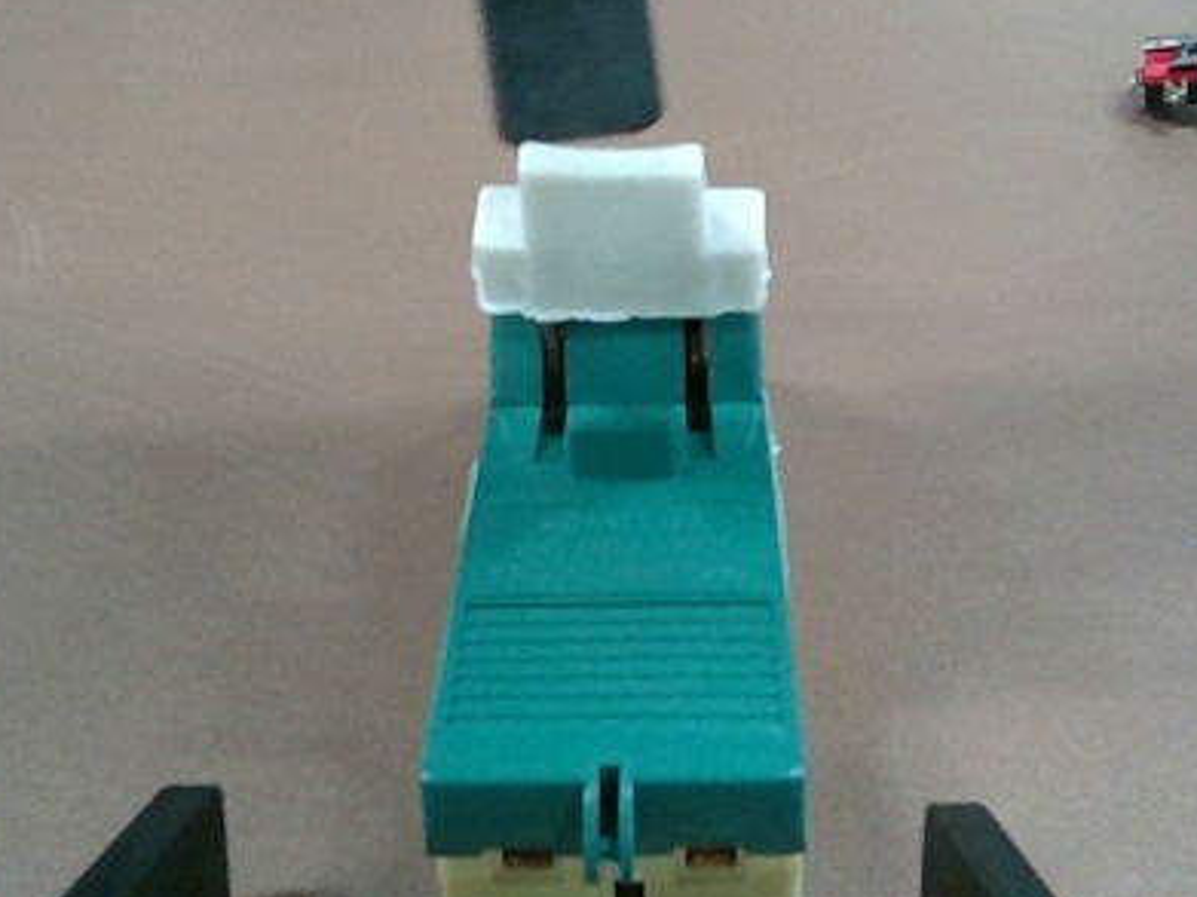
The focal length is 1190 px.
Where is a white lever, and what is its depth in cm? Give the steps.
Position in the image: (616, 243)
Opposite edges: (472, 235), (763, 235)
Apparent size = 763 - 472 = 291 px
Physical size: about 4.4 cm
Distance = focal length * physical size / apparent size = 1190 * 4.4 / 291 = 18.0 cm
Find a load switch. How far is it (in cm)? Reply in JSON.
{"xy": [616, 662], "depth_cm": 14.4}
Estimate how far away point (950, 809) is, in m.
0.145
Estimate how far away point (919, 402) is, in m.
0.236
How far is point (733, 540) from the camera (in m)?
0.160
